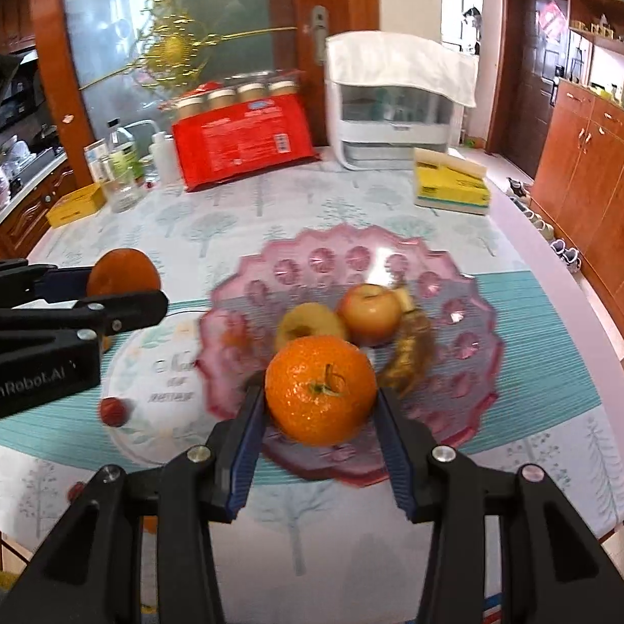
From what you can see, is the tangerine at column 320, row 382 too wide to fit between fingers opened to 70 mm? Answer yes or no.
no
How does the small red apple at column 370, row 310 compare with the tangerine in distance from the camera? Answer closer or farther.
farther
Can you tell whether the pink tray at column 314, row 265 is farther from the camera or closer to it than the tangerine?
farther
